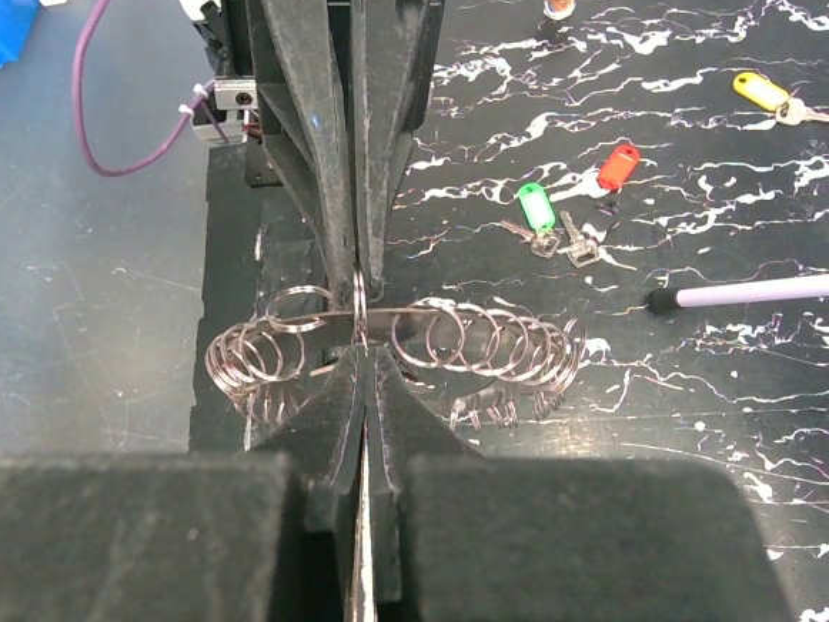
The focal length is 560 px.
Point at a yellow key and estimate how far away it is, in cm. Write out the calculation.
Pixel: (751, 86)
Opposite edges: (736, 76), (781, 103)
Span in the image = sqrt((781 - 736)**2 + (103 - 76)**2) = 52 px
Physical span ~ 4.5 cm
Depth = focal length * physical span / span in the image = 560 * 4.5 / 52 = 48.5 cm
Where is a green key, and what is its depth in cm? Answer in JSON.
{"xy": [535, 204], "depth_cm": 49.3}
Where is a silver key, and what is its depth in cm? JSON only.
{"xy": [582, 254], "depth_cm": 47.2}
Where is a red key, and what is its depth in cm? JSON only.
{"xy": [621, 164], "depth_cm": 49.1}
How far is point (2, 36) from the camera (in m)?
0.673
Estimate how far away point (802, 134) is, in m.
0.475
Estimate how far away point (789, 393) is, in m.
0.408
